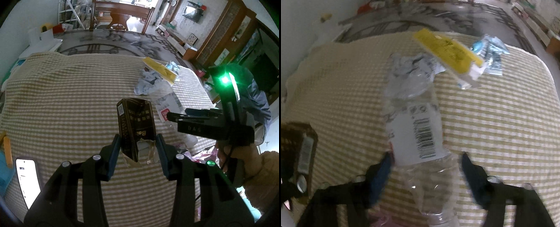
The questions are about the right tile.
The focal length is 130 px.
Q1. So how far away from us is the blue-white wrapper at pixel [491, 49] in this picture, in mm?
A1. Around 177 mm.

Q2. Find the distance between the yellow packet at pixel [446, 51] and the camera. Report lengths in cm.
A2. I'd say 16.0 cm.

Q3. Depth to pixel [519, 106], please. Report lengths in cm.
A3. Looks like 15.7 cm.

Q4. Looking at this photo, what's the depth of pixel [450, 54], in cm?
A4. It's about 15.7 cm away.

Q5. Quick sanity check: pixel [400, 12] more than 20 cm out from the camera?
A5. Yes

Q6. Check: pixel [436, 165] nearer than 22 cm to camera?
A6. Yes

